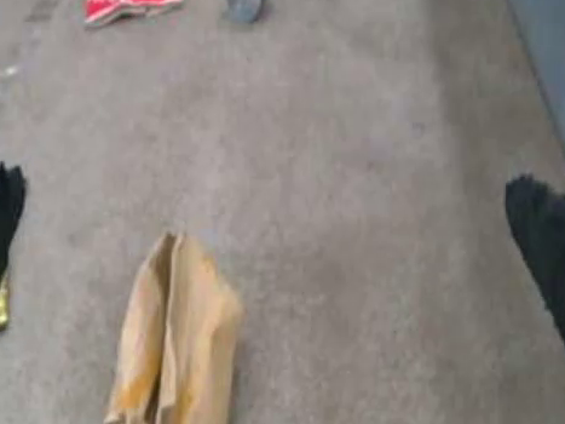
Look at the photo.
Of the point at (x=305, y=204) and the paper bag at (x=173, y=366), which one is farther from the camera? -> point at (x=305, y=204)
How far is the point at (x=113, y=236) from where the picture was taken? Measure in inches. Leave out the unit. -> 24.6
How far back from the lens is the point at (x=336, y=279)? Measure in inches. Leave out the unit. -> 22.9
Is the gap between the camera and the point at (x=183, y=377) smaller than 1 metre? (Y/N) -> Y.
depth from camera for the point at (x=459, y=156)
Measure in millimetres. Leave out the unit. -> 701
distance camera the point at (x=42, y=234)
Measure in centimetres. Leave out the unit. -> 63.0
